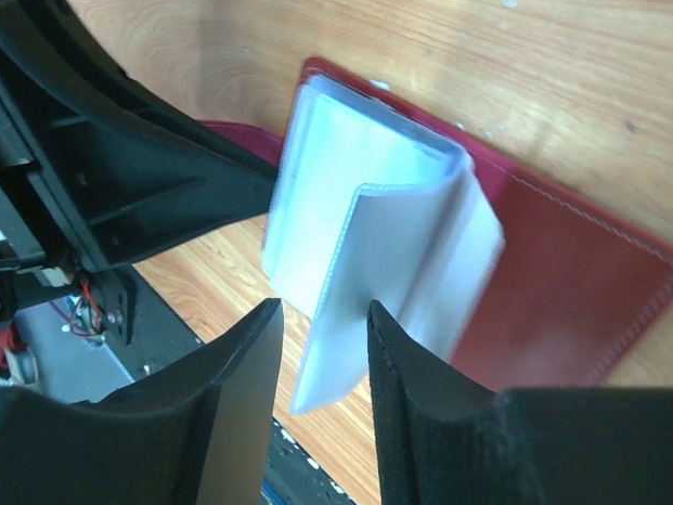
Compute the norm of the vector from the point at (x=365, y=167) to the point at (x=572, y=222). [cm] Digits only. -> 7
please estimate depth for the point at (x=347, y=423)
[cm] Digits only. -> 25
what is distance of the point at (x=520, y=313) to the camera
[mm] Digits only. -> 164
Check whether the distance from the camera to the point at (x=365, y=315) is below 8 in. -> yes
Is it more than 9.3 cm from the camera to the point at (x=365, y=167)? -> yes
